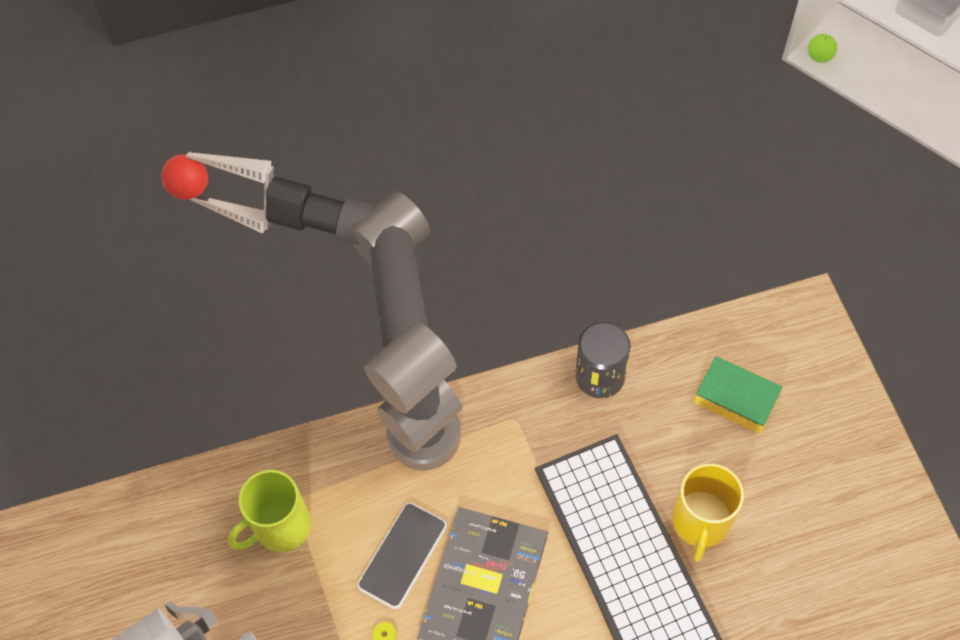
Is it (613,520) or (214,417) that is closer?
(613,520)

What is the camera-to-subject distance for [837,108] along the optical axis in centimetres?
293.0

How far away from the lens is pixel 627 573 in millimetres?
1700

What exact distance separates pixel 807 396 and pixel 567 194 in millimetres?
1123

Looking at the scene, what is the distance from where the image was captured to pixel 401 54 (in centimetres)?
304.1

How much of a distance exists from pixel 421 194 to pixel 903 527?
144.9 centimetres

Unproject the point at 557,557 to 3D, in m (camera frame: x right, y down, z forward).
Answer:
(0.107, 0.328, 1.730)

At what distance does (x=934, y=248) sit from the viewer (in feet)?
9.027

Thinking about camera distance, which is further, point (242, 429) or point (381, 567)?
point (242, 429)

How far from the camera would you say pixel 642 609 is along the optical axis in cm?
167.7

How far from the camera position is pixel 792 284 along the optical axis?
1.916 metres

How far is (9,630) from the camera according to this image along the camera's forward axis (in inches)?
67.22

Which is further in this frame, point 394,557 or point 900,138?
point 900,138

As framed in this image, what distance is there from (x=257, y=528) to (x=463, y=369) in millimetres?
1039

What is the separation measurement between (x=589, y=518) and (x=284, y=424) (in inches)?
40.73

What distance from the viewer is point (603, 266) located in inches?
108.47

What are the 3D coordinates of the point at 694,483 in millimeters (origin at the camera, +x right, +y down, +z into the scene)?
(296, 225, 1727)
